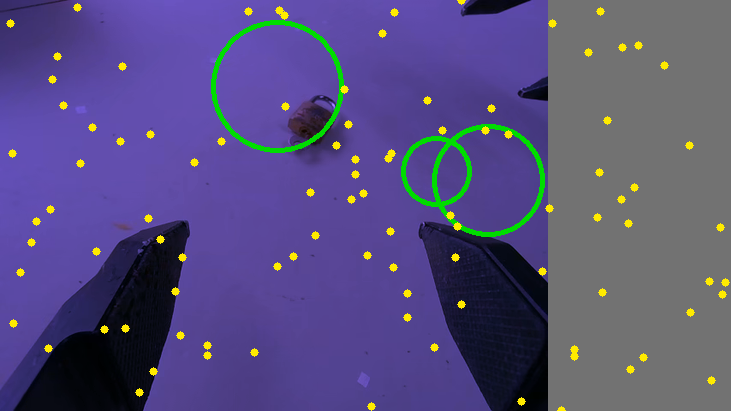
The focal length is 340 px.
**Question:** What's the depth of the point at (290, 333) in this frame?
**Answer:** 135 mm.

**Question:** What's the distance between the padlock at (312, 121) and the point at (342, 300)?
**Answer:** 112 mm.

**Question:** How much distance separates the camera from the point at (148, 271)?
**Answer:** 73 mm.

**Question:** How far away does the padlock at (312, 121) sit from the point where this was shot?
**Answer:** 210 mm.

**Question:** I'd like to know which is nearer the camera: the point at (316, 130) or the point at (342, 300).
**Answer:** The point at (342, 300).

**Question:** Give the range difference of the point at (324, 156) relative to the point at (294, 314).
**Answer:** 67 mm.

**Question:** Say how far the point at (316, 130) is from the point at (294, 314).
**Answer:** 115 mm.

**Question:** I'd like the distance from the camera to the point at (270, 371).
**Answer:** 118 mm.

